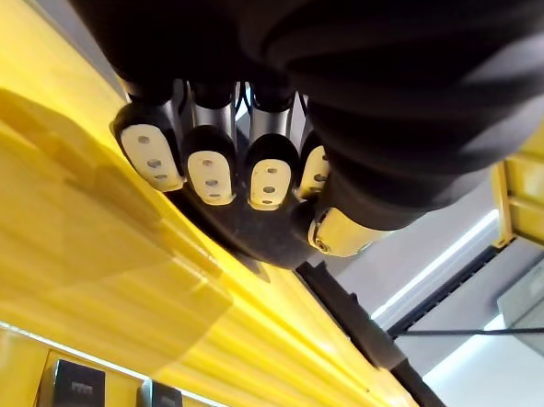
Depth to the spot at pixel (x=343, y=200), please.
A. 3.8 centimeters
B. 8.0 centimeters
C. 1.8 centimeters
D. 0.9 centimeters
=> B.
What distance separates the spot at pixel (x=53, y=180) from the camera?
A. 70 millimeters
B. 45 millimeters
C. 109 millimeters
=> A.
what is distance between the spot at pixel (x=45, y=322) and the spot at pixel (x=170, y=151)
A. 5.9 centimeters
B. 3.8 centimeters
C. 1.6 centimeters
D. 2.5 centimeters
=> A.
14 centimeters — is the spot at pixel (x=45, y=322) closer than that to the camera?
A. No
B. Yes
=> B.
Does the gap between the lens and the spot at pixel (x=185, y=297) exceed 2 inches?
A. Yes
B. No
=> A.
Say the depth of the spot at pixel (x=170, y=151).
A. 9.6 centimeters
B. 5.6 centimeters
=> A.
